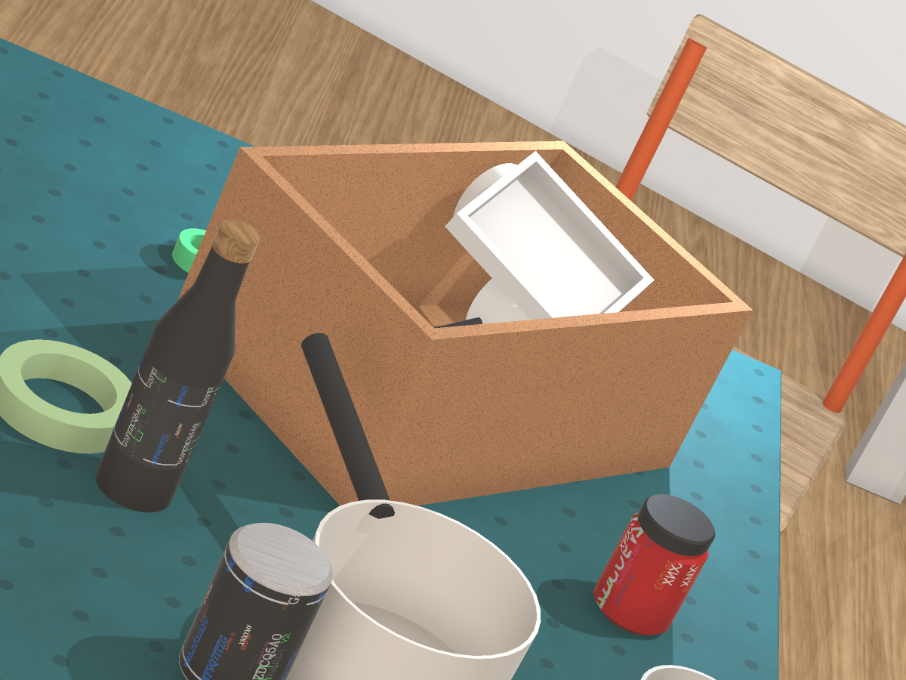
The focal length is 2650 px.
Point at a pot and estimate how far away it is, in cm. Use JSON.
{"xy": [406, 576], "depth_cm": 194.6}
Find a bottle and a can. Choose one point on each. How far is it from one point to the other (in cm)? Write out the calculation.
Bottle: at (177, 380), depth ≈ 189.1 cm
Can: at (257, 606), depth ≈ 175.1 cm
Difference in the image plane ≈ 16.2 cm
Depth difference = 189.1 - 175.1 = 14.0 cm
Total distance = √(difference in the image plane² + depth difference²) = √(16.2² + 14.0²) = 21.4 cm
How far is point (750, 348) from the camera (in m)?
4.700
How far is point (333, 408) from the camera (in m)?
1.965
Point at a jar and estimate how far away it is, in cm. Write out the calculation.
Pixel: (654, 565)
Edges: (621, 628), (688, 502)
Apparent size = √((688 - 621)² + (628 - 502)²) = 143 px
Real size ≈ 11.1 cm
Depth = focal length × real size / apparent size = 2650 × 11.1 / 143 = 205.7 cm
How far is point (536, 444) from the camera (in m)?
2.159
